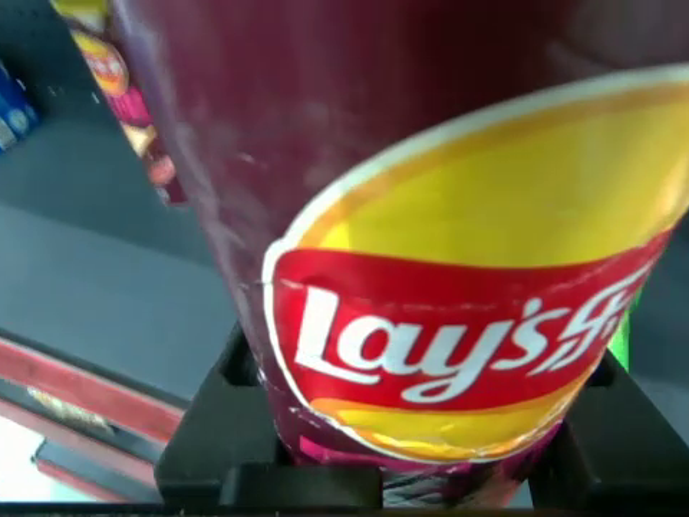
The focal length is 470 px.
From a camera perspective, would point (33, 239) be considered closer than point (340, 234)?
No

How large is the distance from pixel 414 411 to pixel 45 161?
615 mm

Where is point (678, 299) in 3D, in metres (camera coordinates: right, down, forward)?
(0.250, 0.031, 0.336)

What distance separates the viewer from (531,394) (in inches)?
2.32

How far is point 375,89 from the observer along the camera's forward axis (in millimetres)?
35

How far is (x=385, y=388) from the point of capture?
57mm

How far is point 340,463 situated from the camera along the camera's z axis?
7.1cm

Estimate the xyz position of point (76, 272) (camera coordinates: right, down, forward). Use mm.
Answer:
(-243, 12, 439)

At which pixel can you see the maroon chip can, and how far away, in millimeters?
(457, 287), 46 millimeters

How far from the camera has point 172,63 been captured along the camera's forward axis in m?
0.040

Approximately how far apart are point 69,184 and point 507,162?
0.576m

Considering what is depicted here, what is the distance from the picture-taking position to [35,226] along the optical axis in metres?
0.484

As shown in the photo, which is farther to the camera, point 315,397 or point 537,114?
point 315,397

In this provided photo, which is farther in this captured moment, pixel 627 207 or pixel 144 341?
pixel 144 341

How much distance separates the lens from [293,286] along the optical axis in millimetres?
50

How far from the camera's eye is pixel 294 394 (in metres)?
0.063

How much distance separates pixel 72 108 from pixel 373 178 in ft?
2.181

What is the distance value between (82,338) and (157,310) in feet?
0.203
